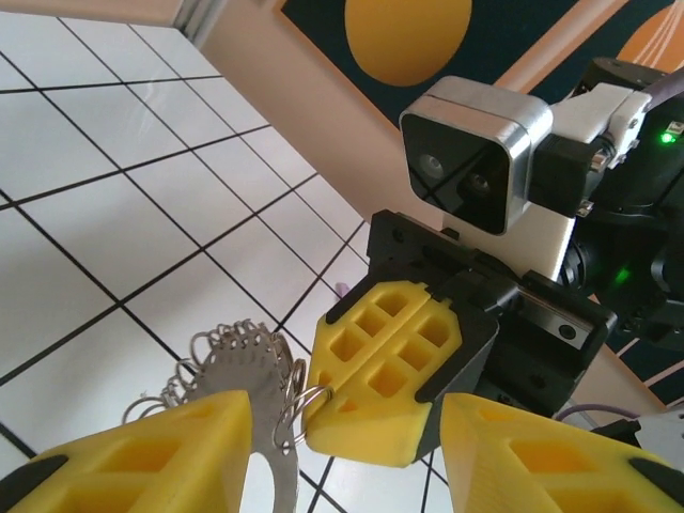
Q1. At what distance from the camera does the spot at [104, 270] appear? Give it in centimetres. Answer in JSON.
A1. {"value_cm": 30.8}

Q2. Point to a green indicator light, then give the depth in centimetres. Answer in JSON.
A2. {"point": [670, 138], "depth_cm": 17.1}

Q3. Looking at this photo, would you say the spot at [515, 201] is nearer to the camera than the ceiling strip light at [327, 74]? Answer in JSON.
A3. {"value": null}

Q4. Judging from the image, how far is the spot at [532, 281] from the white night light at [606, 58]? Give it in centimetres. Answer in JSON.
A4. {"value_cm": null}

